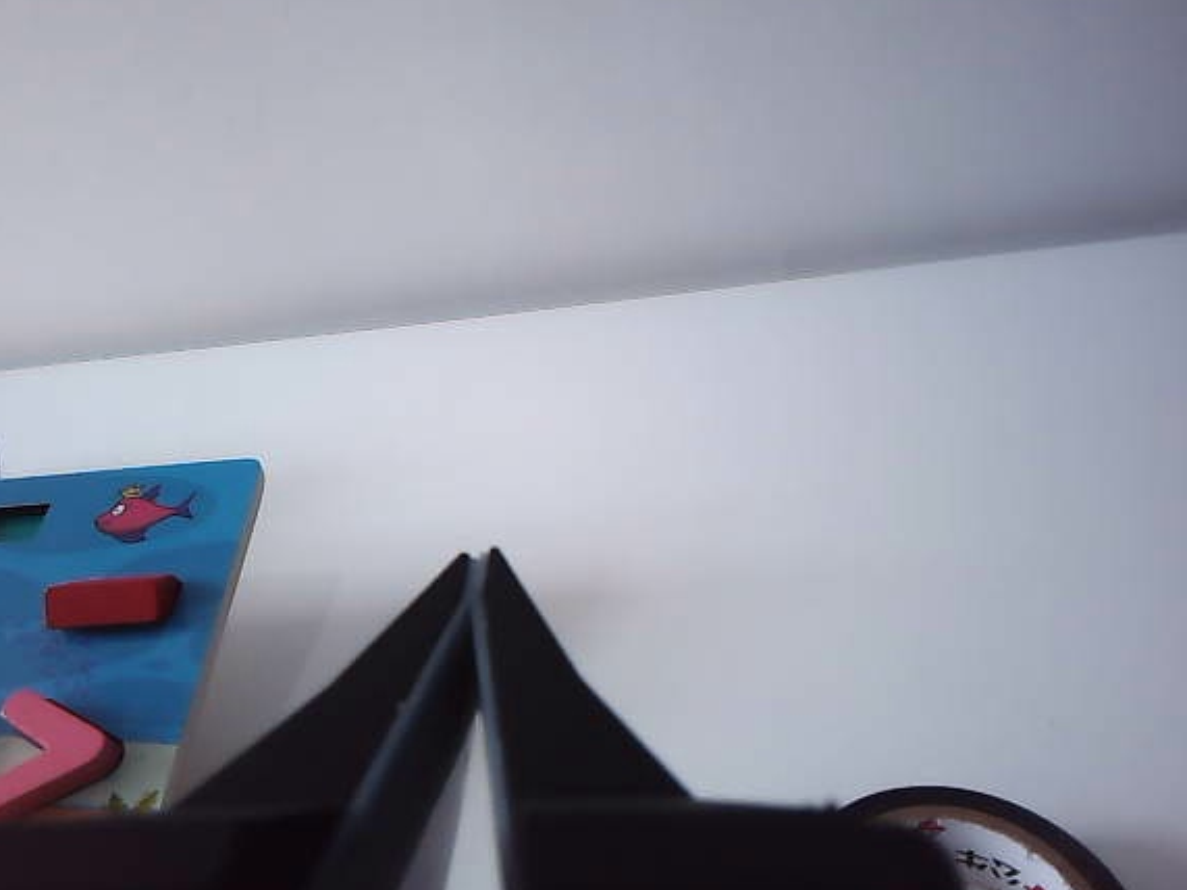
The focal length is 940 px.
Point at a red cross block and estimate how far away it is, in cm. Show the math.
Pixel: (117, 601)
Edges: (47, 605), (178, 598)
Span in the image = sqrt((178 - 47)^2 + (605 - 598)^2) = 131 px
True span ≈ 3.5 cm
Distance from the camera = focal length * true span / span in the image = 940 * 3.5 / 131 = 25.1 cm
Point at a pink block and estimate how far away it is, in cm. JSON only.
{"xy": [80, 753], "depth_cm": 22.8}
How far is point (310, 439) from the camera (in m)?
0.47
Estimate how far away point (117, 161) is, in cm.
56.8
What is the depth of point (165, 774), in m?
0.23
